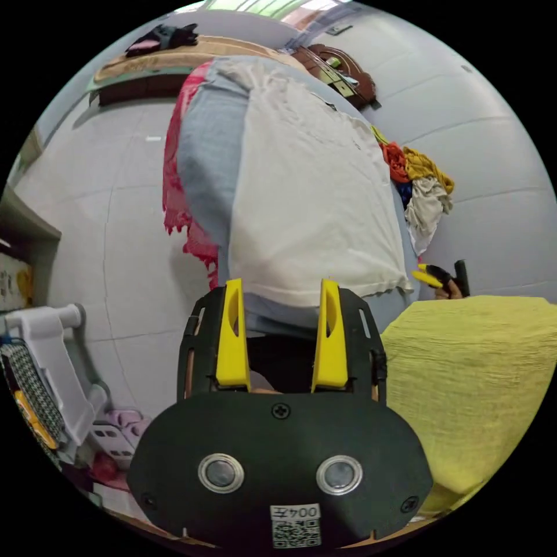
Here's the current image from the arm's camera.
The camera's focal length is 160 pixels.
The spot at (155, 216) vs the spot at (316, 222), which is nearer the lens? Format: JSON
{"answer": "spot at (316, 222)"}

How far is the spot at (176, 295) from where the picture was taken (centimetres)? Format: JSON
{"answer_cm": 100.4}

Could you estimate how far the spot at (174, 333) is from the camera (centimetres)? Format: JSON
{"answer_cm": 97.9}

